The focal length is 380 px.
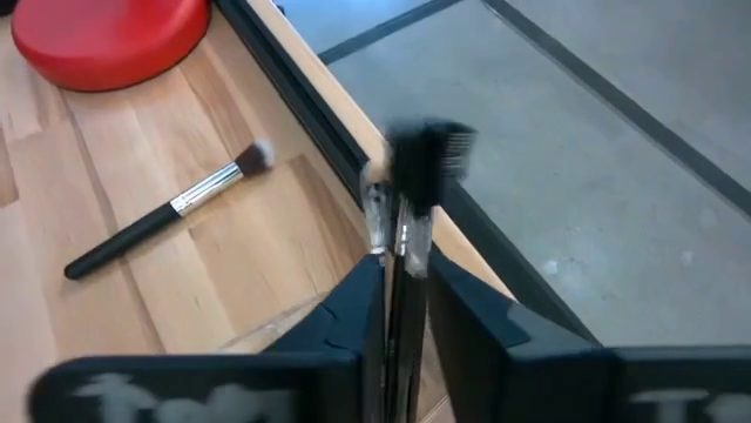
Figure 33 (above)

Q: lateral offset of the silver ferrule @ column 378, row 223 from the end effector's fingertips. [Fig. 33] left by 0.9 centimetres
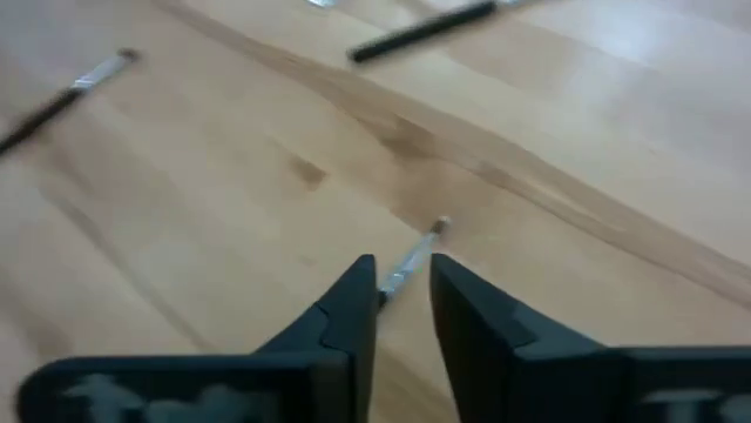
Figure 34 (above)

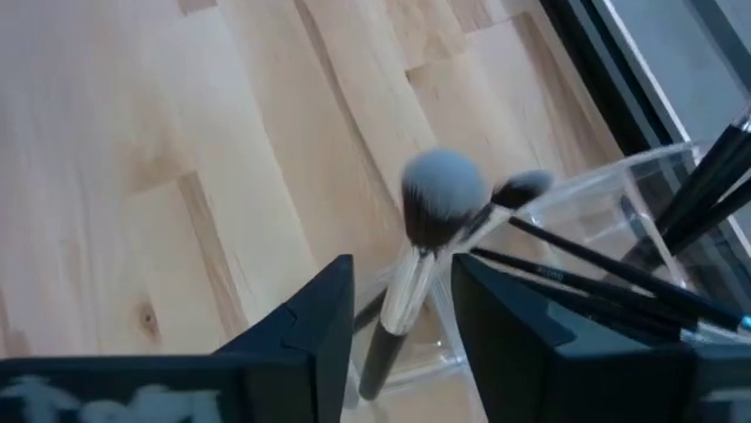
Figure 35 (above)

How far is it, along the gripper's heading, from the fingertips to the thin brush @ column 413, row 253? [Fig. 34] roughly 4.2 centimetres
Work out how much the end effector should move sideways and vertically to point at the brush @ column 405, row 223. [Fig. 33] left by 0.2 centimetres, then up by 1.7 centimetres
